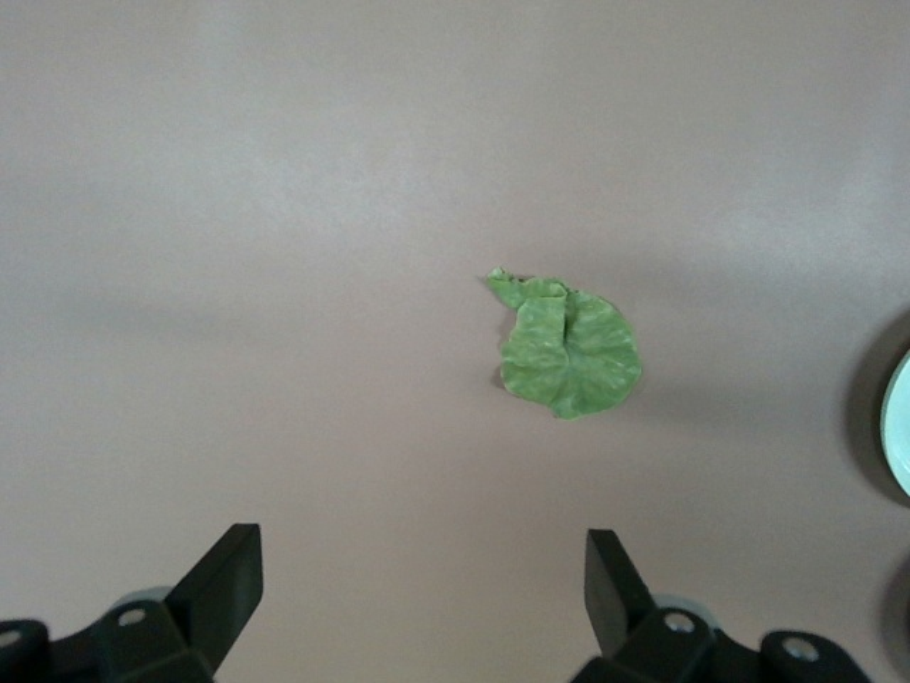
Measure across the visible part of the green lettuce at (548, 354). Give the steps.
Real size ≈ 9.9 cm
Edges: (527, 399), (581, 290)
Apparent size = √((581 - 527)² + (399 - 290)²) = 122 px
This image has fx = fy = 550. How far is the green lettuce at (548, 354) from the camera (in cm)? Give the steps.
Distance from the camera = focal length · real size / apparent size = 550 · 9.9 / 122 = 44.6 cm
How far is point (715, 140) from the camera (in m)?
0.419
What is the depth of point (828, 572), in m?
0.487
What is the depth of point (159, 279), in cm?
47.0
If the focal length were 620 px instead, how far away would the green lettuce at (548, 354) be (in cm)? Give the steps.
Distance from the camera = focal length · real size / apparent size = 620 · 9.9 / 122 = 50.3 cm
